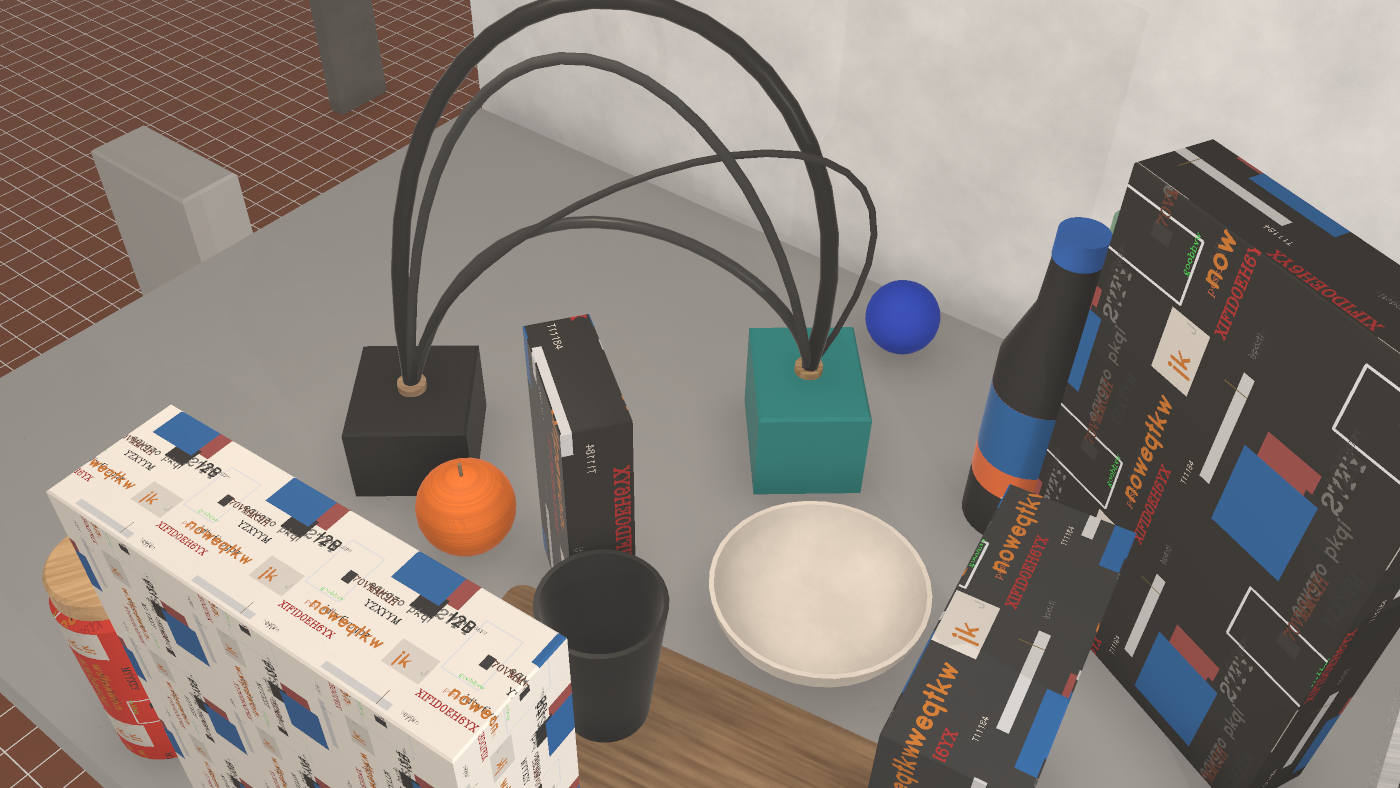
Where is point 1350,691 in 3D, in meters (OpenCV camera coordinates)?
(0.336, 0.154, 0.642)

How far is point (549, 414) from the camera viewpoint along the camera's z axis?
648 millimetres

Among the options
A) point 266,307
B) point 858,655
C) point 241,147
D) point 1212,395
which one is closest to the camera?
point 1212,395

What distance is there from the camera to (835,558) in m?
0.800

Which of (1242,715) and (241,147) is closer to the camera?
(1242,715)

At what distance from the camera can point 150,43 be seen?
9.246ft

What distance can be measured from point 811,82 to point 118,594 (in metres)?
0.687

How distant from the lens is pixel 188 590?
398mm

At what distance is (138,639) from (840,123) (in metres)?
0.682

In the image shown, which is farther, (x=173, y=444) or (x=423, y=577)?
(x=173, y=444)

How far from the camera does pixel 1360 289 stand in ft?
1.757

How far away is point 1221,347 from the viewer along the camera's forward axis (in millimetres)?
591

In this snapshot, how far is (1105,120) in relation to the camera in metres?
0.846

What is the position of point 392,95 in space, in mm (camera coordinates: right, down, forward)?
(-661, -642, 2675)

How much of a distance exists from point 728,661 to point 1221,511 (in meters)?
0.295

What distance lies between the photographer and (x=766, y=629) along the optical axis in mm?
766

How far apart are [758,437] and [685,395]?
12.5 cm
